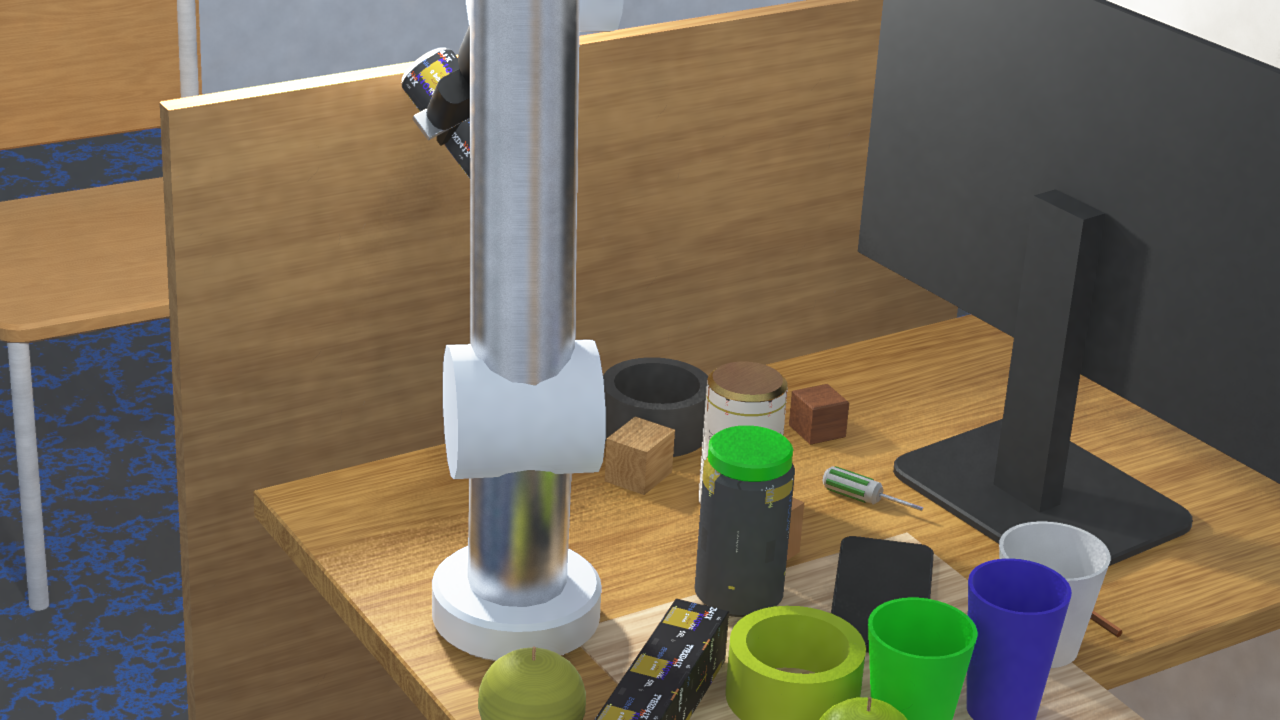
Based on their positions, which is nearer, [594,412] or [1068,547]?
[594,412]

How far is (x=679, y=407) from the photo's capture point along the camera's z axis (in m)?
2.03

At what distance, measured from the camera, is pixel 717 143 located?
2.25 metres

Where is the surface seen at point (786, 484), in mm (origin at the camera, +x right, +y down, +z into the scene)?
(111, 94, 1782)

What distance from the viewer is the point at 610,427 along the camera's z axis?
205.6cm

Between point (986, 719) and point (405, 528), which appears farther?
point (405, 528)

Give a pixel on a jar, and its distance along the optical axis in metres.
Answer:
[744, 520], 1.782 metres

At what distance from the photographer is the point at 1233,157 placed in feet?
5.74

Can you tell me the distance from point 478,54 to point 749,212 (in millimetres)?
720

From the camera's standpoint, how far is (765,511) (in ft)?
5.84

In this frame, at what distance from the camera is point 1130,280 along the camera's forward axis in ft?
6.12

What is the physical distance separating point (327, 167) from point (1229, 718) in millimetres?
1000

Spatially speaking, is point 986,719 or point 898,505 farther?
point 898,505

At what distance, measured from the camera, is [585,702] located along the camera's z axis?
1.66m

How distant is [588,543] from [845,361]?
16.44 inches

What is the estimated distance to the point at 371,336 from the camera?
6.983 feet

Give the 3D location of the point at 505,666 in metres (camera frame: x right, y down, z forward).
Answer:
(-0.094, 0.214, 1.644)

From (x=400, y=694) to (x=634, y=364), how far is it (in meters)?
0.47
